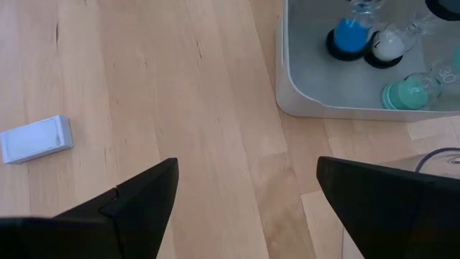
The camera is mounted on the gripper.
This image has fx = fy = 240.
From the tips of the fingers, how far is it to the white block at 42,137 in meters? No need to be exact. Digits only.
Answer:
0.25
